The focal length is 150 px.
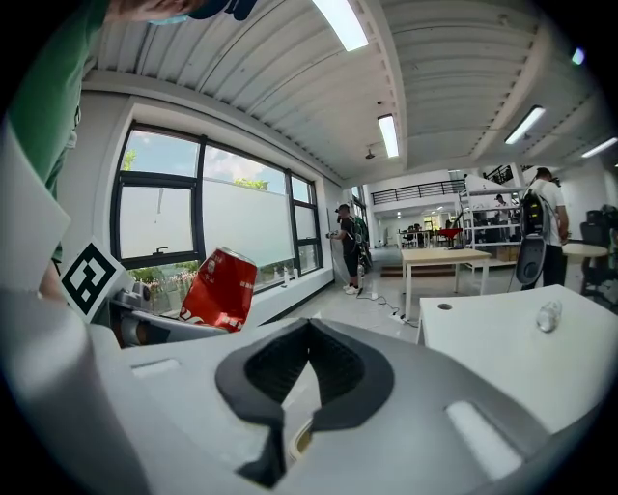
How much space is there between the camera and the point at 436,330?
0.319 m

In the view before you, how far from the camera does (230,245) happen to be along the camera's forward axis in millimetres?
1777

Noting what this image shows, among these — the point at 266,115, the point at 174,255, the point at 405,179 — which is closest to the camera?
the point at 174,255

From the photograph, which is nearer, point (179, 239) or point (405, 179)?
point (179, 239)

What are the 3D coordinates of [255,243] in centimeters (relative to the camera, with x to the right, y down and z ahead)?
(-82.6, -7.0, 210.5)

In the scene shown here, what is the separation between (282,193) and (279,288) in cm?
170.4

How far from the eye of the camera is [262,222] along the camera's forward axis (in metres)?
2.230

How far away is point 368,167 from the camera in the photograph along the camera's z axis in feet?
11.279

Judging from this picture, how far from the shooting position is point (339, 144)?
242.9 cm

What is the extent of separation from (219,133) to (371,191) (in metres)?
4.507

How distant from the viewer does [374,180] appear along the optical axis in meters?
3.649

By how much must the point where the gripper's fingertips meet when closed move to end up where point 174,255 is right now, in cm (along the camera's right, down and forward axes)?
(-139.7, 2.8, 107.3)

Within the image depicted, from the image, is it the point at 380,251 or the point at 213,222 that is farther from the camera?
the point at 380,251

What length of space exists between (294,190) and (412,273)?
3.279 metres

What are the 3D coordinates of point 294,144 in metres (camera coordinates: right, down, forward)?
(-0.294, -1.836, 2.270)

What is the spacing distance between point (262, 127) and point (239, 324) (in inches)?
96.41

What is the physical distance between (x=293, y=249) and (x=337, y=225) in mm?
1452

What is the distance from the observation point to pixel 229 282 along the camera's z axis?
0.144m

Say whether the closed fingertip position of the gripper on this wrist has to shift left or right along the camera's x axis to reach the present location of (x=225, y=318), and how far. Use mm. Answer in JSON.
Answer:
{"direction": "left", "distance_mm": 86}

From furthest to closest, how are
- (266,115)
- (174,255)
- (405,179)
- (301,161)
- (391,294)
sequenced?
(405,179)
(301,161)
(391,294)
(266,115)
(174,255)

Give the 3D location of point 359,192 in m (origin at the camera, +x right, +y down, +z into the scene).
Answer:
(1.676, -1.874, 4.663)

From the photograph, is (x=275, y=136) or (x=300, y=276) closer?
(x=275, y=136)

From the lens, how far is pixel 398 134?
193.5 cm

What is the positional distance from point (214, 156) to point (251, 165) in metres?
0.615

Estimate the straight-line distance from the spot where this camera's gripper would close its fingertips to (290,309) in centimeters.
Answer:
226.6

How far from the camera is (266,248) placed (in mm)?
2267

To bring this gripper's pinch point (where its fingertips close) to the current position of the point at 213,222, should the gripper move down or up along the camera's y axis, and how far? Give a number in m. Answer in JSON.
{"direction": "up", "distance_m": 0.362}
